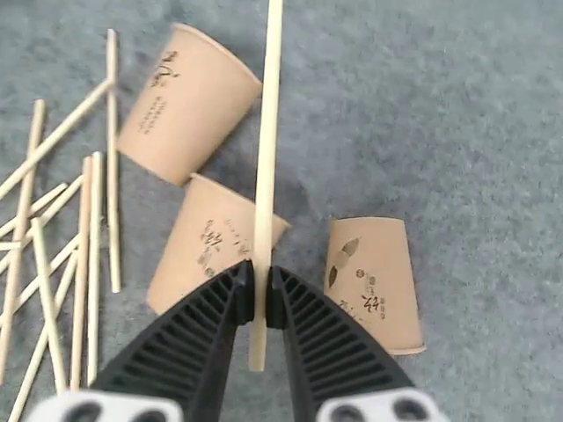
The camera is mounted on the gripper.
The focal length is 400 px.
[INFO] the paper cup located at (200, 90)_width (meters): 0.059
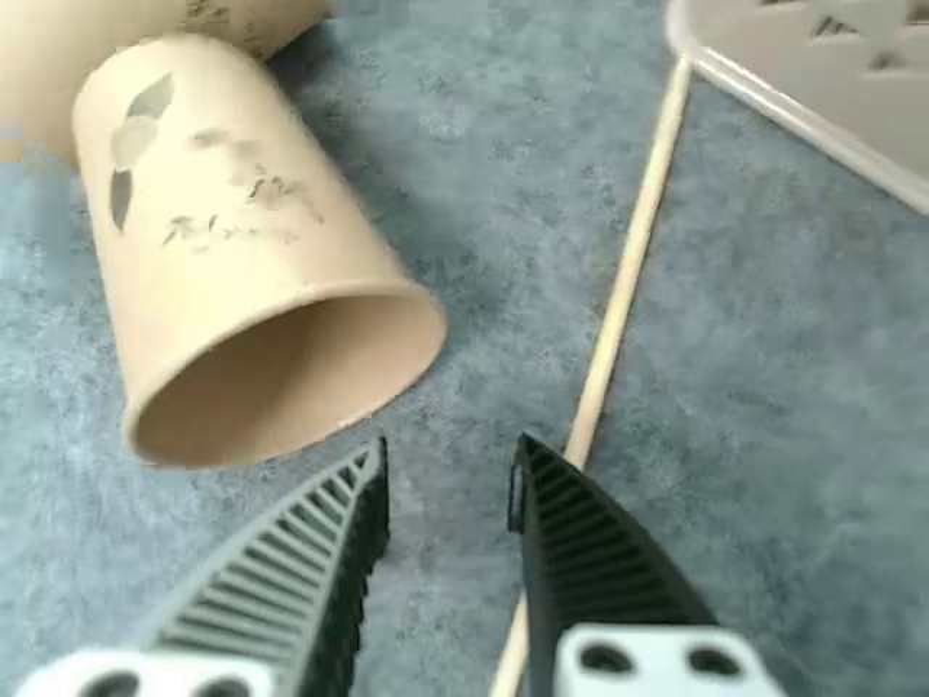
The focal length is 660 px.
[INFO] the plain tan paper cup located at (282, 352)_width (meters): 0.051
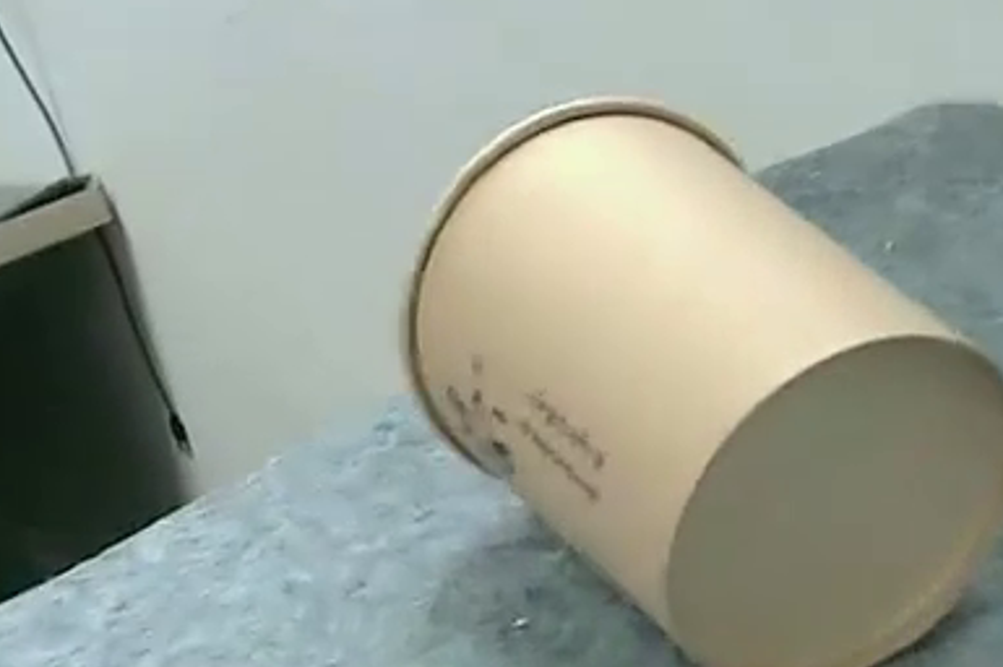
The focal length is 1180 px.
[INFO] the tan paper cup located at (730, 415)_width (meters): 0.052
